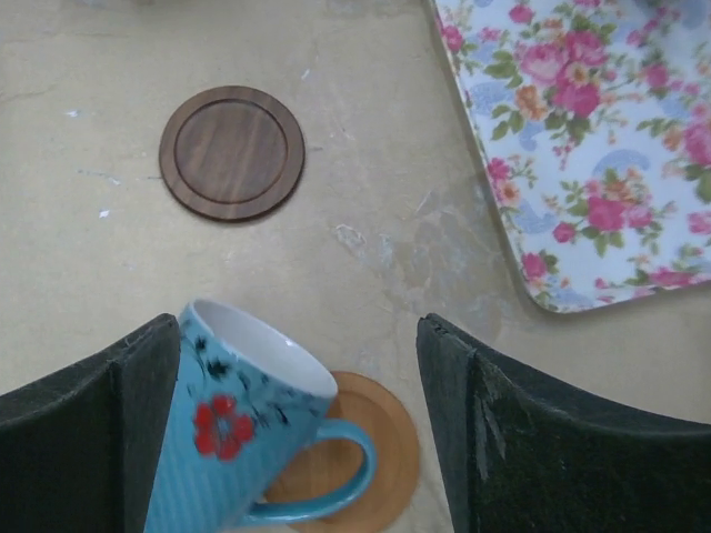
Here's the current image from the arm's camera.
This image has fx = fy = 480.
Operator: Drag the coaster located at (233,139) horizontally toward the nearest side edge of the frame. Which of its sides is at the back, left or right?
1. left
2. right
Robot: 2.
Operator: Would shoving the coaster located at (233,139) rightward bring it closer to the middle of the picture?
1. yes
2. no
Robot: 1.
